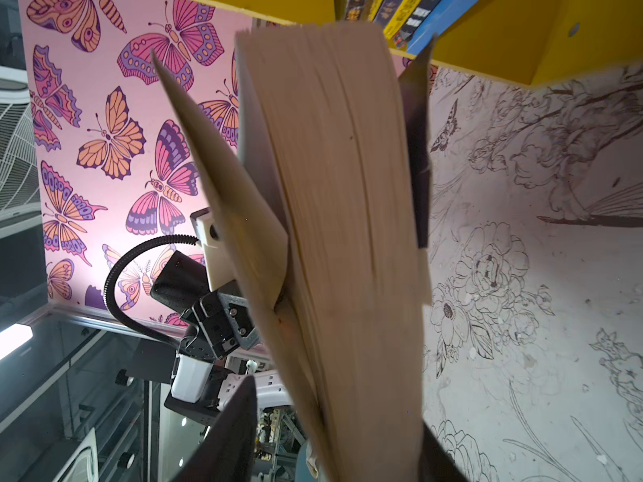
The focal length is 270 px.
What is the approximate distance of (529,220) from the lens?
264mm

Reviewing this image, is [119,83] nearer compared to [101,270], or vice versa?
[119,83]

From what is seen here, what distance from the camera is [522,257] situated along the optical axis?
26.3 cm

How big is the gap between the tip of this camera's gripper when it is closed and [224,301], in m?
0.204

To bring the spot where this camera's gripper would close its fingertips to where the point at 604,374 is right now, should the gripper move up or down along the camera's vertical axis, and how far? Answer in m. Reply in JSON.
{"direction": "down", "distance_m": 0.033}

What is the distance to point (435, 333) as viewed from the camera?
38.4 cm

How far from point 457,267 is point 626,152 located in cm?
19.7

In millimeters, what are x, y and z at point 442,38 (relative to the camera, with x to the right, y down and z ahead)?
(118, -184, 262)

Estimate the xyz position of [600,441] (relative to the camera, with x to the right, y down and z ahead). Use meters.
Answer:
(0.176, 0.119, 0.178)

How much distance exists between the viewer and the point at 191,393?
0.502 meters

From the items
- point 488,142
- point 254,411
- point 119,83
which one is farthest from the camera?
point 119,83

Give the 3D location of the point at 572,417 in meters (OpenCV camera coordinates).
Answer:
(0.175, 0.116, 0.195)

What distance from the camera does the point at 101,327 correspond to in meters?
0.824

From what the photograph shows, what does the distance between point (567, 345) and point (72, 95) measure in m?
0.999

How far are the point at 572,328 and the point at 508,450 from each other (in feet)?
0.377

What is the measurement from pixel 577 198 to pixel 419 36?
0.595 ft

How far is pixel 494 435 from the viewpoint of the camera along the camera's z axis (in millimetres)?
257

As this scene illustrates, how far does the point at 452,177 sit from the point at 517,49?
0.577 ft

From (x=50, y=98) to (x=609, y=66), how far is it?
40.14 inches

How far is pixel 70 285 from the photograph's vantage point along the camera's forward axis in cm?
82.2

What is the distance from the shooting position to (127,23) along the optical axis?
1.953 ft

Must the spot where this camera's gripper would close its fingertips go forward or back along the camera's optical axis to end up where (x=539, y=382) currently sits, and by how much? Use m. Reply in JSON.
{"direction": "forward", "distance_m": 0.128}

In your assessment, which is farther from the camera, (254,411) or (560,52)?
(560,52)

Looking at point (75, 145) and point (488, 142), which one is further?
point (75, 145)

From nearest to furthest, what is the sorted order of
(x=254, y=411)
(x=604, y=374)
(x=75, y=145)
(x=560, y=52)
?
(x=254, y=411)
(x=604, y=374)
(x=560, y=52)
(x=75, y=145)

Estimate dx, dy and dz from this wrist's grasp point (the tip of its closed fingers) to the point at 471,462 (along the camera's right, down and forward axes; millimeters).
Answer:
(153, 159, 183)

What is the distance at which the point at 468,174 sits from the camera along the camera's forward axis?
1.246ft
